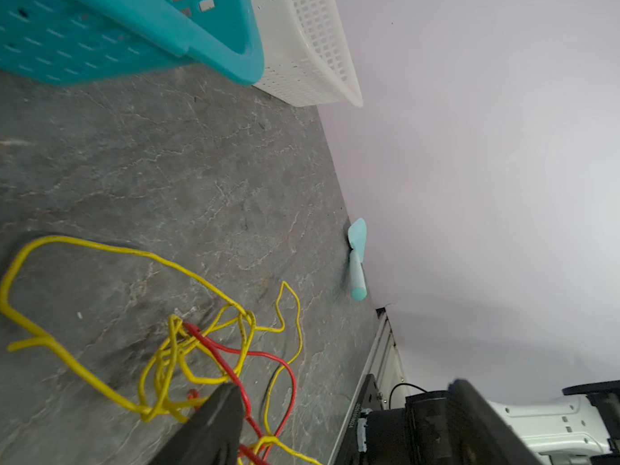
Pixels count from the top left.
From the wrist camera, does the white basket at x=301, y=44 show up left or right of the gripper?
Left.
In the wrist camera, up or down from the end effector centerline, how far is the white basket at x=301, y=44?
Up: 0.103m.
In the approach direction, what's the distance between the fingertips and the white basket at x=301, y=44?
~0.236m.
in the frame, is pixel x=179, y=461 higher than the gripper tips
No.
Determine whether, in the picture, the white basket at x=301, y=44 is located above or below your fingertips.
Above.
